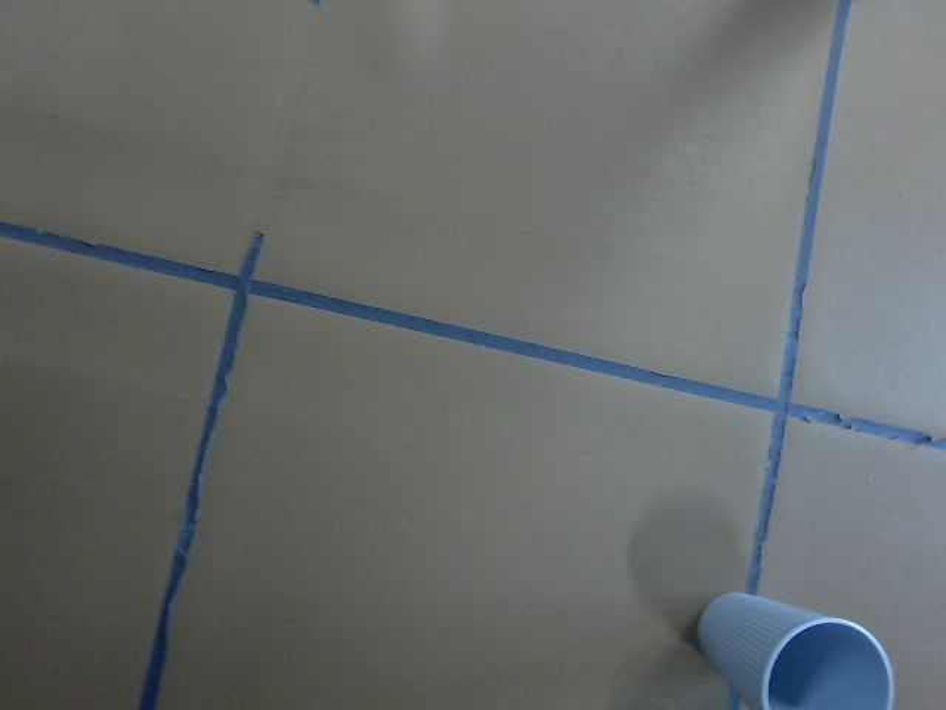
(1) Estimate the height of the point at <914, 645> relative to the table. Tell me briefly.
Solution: Its height is 0.0 centimetres.
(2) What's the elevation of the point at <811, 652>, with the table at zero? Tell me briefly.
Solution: Its height is 5.2 centimetres.
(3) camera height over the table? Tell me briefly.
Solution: The camera is at 47.8 centimetres.
